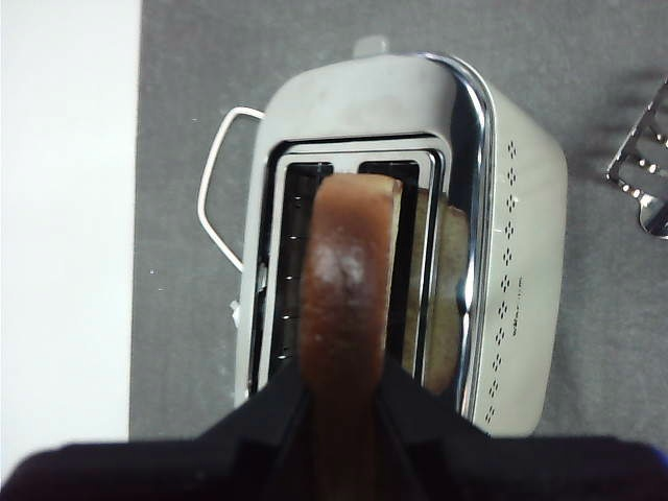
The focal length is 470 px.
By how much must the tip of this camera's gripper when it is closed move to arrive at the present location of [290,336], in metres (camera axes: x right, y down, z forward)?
(-0.033, 0.028, 0.169)

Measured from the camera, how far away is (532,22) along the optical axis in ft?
1.223

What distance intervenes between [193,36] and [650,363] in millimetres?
619

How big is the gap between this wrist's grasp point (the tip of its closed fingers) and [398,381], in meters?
0.036

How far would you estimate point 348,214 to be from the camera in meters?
0.091

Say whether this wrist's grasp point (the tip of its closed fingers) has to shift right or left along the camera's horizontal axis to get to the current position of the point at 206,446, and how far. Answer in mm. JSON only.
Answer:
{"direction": "left", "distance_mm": 16}

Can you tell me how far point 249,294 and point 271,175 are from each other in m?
0.076

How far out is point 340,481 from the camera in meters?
0.099

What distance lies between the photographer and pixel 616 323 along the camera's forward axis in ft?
1.107

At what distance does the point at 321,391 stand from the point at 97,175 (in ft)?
2.172

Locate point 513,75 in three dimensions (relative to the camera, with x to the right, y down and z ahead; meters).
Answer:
(0.137, -0.141, 0.381)

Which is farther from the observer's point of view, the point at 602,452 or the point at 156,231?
the point at 156,231

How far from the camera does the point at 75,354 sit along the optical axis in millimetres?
644

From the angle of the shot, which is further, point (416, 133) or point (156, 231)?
point (156, 231)

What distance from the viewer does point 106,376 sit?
0.679 m

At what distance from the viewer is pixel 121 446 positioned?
0.057 meters

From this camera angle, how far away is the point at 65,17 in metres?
0.610

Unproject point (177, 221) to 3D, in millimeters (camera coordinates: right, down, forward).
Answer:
(-223, -40, 646)

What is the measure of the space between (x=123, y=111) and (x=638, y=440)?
0.704 m

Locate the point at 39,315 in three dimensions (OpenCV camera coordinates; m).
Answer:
(-0.385, 0.082, 0.605)

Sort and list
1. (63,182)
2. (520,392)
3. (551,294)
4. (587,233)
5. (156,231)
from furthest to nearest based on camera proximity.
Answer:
1. (156,231)
2. (63,182)
3. (587,233)
4. (551,294)
5. (520,392)

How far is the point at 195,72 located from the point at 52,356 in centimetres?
41.4

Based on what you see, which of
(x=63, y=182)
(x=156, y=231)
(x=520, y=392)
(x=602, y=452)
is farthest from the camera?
(x=156, y=231)

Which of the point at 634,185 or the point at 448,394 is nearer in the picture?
the point at 448,394

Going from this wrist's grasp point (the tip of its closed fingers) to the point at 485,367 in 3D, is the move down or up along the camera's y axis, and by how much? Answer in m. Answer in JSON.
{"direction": "down", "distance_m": 0.029}

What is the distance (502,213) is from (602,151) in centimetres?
16.7

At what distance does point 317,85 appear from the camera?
0.267 m
